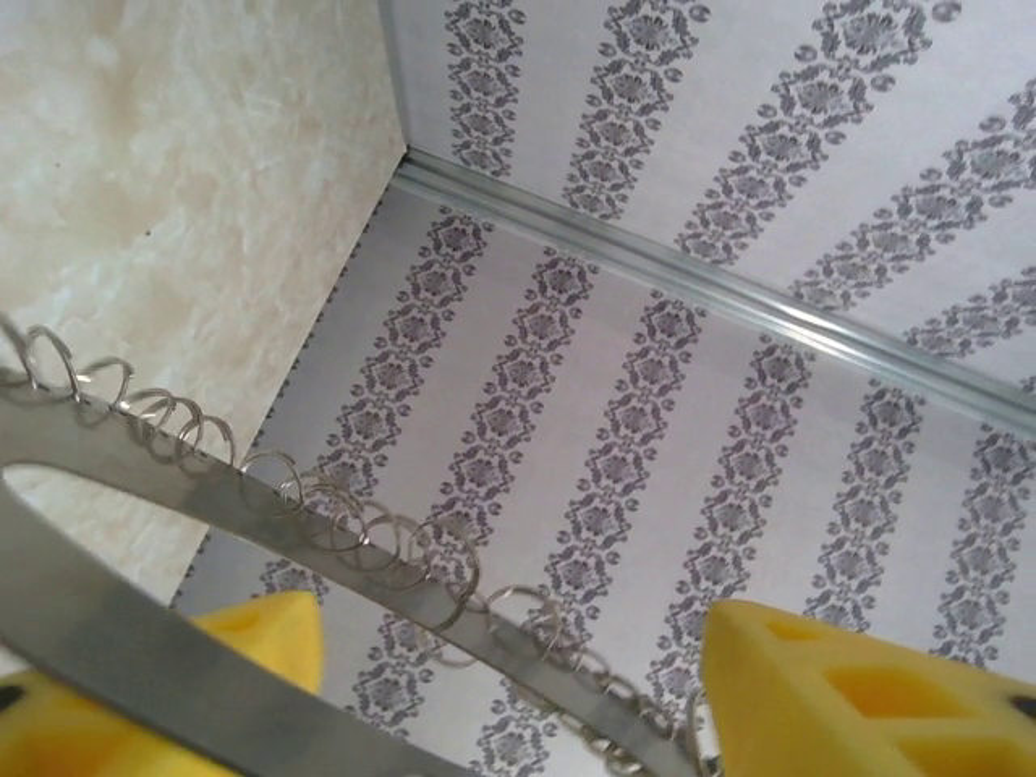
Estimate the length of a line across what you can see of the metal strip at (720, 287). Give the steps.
Actual span ≈ 4.3 cm
Opposite edges: (712, 308), (727, 272)
Span in pixels = sqrt((727 - 712)^2 + (308 - 272)^2) = 39 px
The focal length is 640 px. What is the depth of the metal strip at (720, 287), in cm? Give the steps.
Depth = focal length * actual span / span in pixels = 640 * 4.3 / 39 = 70.6 cm
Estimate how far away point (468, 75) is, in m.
0.59
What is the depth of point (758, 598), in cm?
66.7
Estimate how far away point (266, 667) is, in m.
0.07
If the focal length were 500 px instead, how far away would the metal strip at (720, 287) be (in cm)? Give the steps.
Depth = focal length * actual span / span in pixels = 500 * 4.3 / 39 = 55.1 cm
